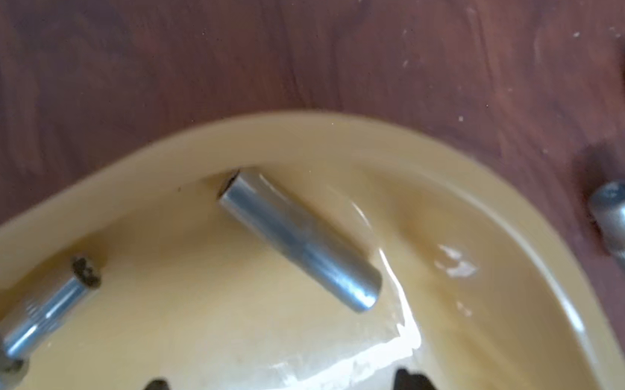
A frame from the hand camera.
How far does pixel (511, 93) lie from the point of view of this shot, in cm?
It's 14.2cm away.

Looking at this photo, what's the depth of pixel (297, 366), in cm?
I'd say 15.1cm.

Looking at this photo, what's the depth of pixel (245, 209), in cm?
Its depth is about 12.8cm.

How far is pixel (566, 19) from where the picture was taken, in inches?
Pixel (566, 19) sits about 5.5in away.

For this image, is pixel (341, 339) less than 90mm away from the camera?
No

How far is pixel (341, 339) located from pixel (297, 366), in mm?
Roughly 14mm in a straight line.

